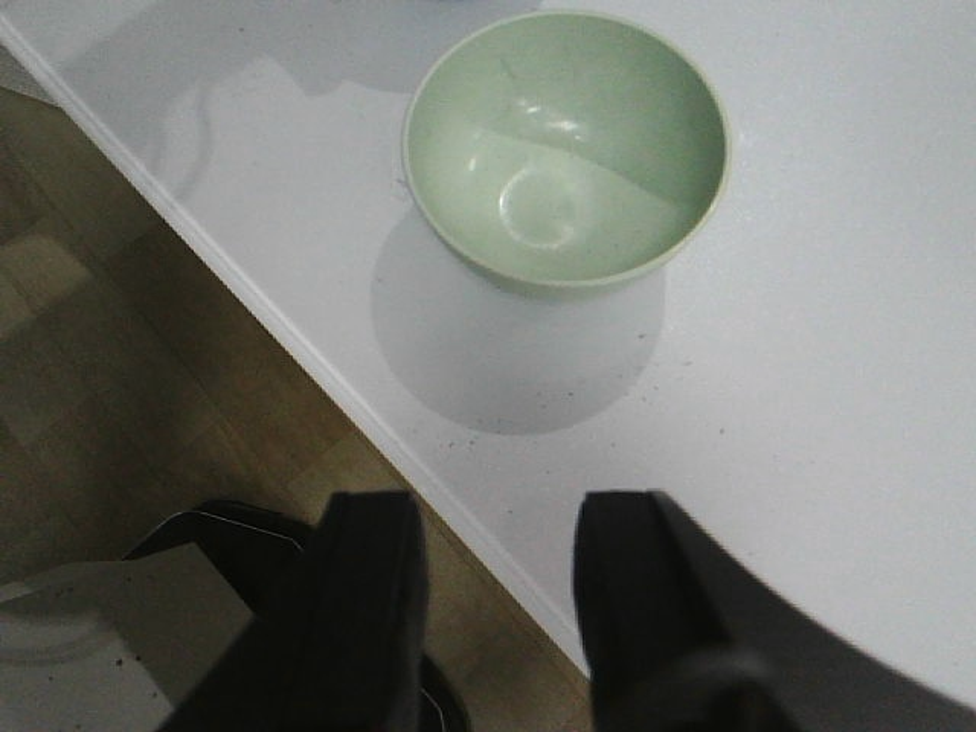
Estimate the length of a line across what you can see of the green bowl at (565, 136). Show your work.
Actual size ~ 12.6 cm
Edges: (404, 150), (725, 150)
Size in pixels = 725 - 404 = 321 px
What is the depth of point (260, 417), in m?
1.171
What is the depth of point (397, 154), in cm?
37.5
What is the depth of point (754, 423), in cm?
31.9
